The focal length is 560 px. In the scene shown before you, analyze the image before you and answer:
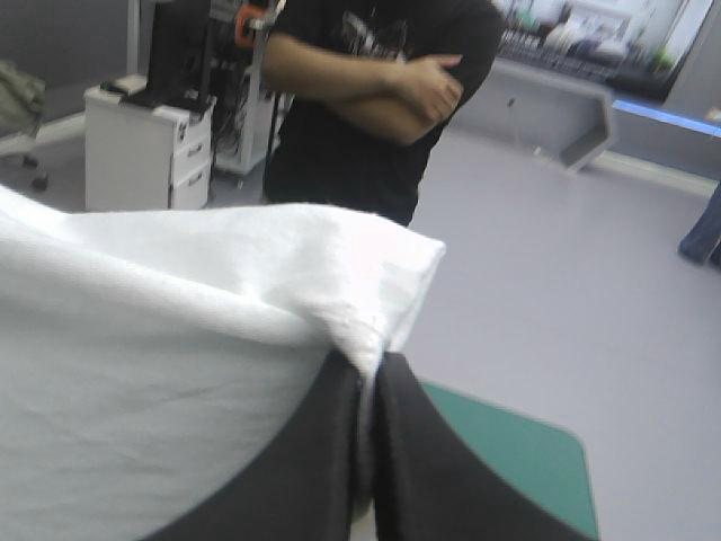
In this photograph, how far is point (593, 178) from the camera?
442.1cm

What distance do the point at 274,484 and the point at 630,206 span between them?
4.417 metres

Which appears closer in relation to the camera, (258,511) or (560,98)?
(258,511)

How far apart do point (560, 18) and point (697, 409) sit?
276.5cm

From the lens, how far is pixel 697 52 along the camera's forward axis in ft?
12.522

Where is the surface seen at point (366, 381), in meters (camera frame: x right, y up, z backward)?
(0.001, -0.026, -0.104)

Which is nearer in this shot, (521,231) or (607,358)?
(607,358)

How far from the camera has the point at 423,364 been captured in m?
2.060

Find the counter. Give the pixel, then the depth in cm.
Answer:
(531, 462), 77.2 cm

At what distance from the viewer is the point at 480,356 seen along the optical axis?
217.2 centimetres

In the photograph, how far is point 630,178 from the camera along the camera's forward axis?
453.8 centimetres

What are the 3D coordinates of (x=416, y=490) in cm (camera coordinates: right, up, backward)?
(0.7, -3.1, -7.0)

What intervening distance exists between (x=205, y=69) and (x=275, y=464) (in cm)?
272.4

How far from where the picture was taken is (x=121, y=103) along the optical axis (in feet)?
7.595

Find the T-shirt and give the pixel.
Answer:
(169,373)

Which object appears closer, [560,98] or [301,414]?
[301,414]

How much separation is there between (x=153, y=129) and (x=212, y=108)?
33.5 cm

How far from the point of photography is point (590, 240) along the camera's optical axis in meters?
3.346

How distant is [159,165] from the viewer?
2.407 metres
